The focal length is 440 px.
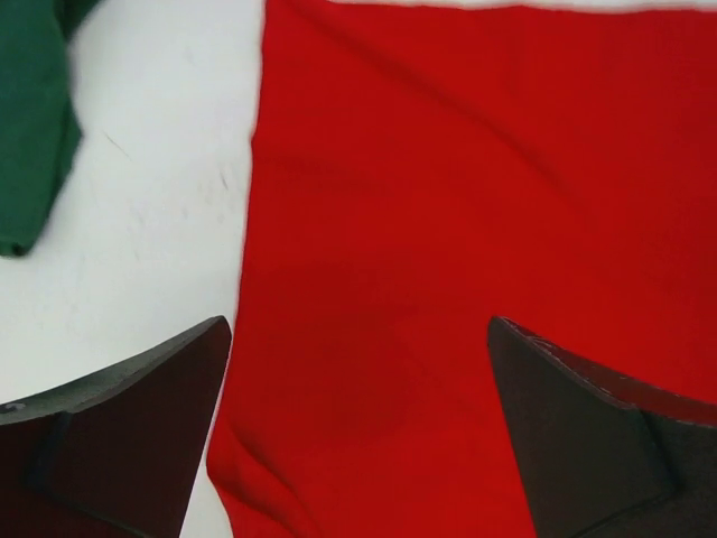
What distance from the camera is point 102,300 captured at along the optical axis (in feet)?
1.07

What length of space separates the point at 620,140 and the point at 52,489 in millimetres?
344

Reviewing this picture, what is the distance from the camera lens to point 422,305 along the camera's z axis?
29.6cm

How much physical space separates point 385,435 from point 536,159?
21.2 centimetres

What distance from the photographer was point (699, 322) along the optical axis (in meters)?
0.27

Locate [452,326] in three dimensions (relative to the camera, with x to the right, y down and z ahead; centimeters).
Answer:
(6.0, 3.3, 29.1)

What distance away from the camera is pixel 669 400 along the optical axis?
0.258 feet

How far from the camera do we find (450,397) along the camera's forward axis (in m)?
0.28

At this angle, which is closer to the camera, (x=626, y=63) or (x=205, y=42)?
(x=626, y=63)

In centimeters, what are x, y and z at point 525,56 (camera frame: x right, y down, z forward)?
(11.8, -15.7, 31.3)

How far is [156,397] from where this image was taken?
0.324ft

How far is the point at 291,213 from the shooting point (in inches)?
12.53

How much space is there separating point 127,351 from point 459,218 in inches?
10.12

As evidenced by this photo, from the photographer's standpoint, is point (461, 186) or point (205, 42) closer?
point (461, 186)

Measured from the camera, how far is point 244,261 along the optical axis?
0.32m

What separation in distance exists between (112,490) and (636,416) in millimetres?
94

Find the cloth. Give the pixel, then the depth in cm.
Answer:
(448, 224), 30.3 cm
